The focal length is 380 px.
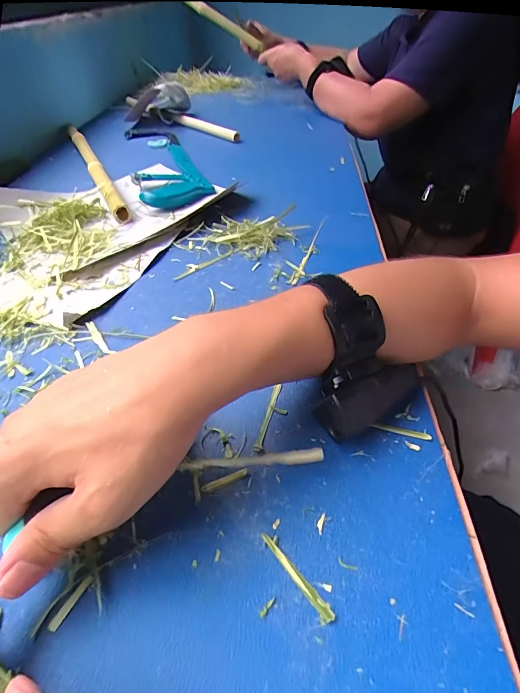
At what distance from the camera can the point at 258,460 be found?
24.2cm

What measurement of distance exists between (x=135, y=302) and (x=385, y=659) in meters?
0.333

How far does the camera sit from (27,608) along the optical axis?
196 millimetres

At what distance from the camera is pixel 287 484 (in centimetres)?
24.0

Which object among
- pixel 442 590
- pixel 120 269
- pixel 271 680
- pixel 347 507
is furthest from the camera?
pixel 120 269

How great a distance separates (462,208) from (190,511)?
1.053m

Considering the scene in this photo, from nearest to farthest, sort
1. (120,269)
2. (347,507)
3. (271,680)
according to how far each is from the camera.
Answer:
(271,680) → (347,507) → (120,269)

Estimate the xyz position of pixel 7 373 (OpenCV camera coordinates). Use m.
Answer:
(-0.210, 0.022, 0.317)

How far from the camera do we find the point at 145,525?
0.729 ft

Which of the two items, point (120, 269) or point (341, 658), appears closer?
point (341, 658)

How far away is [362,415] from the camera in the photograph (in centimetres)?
24.1

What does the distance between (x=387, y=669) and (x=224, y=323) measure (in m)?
0.181

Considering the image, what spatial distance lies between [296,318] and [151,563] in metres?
0.157

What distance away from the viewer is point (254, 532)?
219 mm

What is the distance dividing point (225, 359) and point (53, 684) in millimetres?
167

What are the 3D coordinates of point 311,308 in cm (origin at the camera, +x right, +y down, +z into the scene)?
(3.1, -2.3, 22.5)

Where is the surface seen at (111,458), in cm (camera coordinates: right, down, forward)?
(-6.7, 5.1, 17.2)

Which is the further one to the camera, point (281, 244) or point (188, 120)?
point (188, 120)

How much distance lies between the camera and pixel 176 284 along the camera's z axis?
40.3 cm

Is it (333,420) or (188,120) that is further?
(188,120)

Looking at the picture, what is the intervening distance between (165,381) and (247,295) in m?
0.218

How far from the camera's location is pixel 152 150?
70.8cm

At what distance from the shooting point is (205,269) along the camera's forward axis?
1.375 feet
